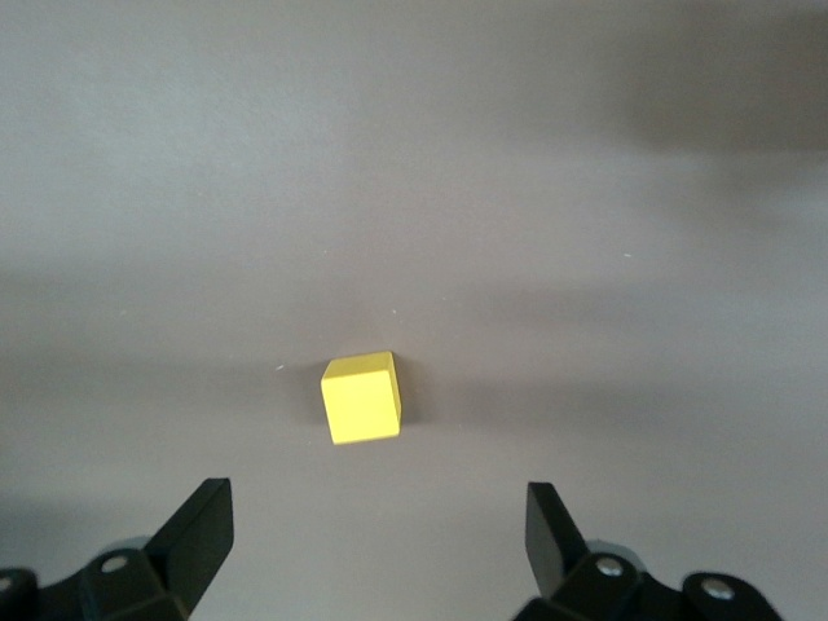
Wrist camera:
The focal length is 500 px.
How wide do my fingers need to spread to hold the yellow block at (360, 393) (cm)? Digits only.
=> 5.3
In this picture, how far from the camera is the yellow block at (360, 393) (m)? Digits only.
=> 0.357
